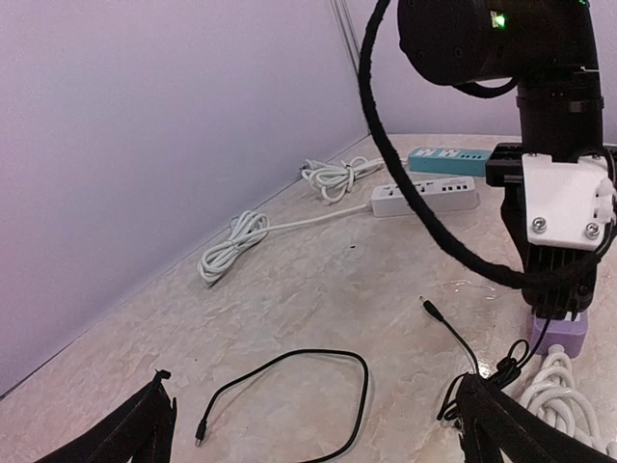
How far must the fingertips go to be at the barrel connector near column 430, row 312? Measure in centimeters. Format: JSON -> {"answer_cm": 25.5}
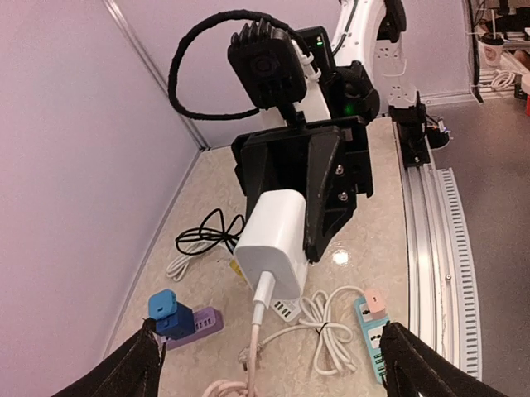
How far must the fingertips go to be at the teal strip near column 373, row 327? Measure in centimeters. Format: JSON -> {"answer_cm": 41.0}
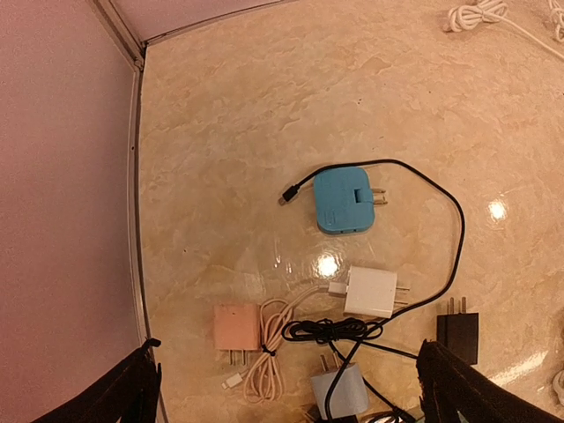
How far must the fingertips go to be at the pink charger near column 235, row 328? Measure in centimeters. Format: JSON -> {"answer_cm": 17.9}
